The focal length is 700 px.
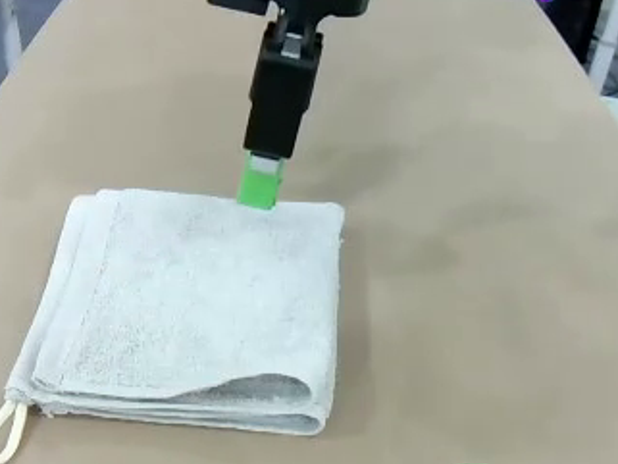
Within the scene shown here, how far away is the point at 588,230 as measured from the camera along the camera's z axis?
0.510m

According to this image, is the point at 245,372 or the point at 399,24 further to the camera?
the point at 399,24

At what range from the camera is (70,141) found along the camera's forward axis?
0.550 meters

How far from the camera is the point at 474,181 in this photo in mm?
543

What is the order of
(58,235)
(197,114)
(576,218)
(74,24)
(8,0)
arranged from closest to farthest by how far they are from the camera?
(58,235)
(576,218)
(197,114)
(74,24)
(8,0)

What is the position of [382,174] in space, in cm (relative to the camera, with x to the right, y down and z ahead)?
(5.7, -4.5, 53.9)

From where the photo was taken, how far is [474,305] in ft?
1.442

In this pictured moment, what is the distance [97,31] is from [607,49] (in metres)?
1.757

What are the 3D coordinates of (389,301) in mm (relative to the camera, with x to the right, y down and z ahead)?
(51, 43, 437)

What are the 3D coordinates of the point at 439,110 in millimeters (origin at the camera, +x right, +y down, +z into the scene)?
(119, -111, 625)

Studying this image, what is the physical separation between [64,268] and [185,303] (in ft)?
0.281

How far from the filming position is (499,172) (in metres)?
0.557

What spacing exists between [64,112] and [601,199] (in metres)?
0.463

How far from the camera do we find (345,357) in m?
0.400

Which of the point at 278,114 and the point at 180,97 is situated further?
the point at 180,97

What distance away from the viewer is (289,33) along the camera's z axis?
1.207 feet

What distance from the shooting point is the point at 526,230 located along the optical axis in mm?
504

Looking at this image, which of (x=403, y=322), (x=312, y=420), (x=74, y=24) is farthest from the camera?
(x=74, y=24)

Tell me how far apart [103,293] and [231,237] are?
0.095 m

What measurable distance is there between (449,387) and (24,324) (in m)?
0.258

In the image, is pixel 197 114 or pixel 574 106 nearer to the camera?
pixel 197 114

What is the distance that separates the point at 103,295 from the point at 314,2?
0.215 metres

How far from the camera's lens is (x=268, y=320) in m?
0.412
